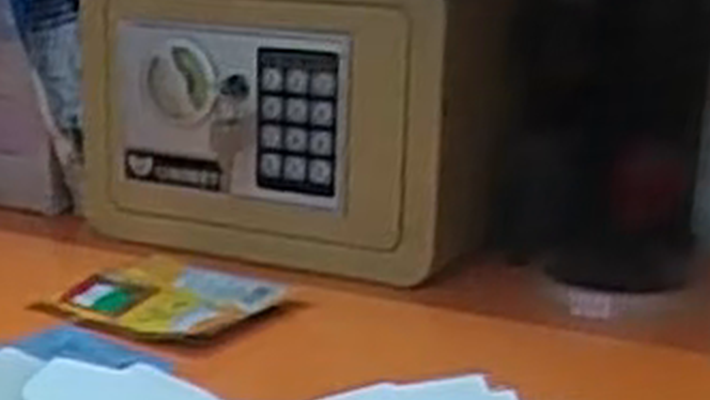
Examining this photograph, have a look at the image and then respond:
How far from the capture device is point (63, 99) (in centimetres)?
87.5

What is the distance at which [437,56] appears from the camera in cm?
74.0

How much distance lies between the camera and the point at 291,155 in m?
0.783

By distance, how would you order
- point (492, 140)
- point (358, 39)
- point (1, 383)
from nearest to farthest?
point (1, 383)
point (358, 39)
point (492, 140)

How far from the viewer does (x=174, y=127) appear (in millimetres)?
808

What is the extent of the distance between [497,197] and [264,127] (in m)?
0.156

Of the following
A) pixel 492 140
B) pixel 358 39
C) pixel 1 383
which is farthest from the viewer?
pixel 492 140

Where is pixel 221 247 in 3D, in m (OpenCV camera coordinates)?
(-0.076, 0.027, 0.813)

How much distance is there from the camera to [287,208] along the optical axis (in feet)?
2.594

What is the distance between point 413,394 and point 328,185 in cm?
29.9

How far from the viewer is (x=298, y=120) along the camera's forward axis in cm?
77.8

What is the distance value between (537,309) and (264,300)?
0.142m

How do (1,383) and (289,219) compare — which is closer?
(1,383)

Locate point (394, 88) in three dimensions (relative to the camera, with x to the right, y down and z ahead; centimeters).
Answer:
(2.0, -5.8, 75.2)

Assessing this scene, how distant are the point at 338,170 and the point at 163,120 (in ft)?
0.364

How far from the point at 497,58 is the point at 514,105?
34 millimetres

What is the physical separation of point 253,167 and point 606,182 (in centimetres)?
19.1

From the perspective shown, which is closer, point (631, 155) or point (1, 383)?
point (1, 383)

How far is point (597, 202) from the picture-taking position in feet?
2.573

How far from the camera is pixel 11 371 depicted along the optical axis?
1.637 ft

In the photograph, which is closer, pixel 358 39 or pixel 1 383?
pixel 1 383

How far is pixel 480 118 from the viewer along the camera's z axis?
0.833m

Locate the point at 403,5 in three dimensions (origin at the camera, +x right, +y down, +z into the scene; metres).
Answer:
(0.024, -0.099, 0.738)
